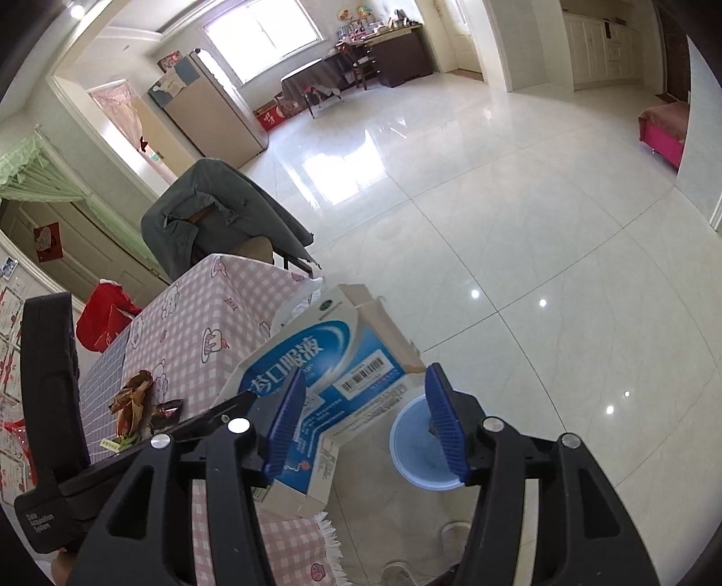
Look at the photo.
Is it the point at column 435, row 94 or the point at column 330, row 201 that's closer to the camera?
the point at column 330, row 201
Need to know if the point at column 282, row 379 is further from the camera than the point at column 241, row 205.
no
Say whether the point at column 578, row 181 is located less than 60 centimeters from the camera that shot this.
no
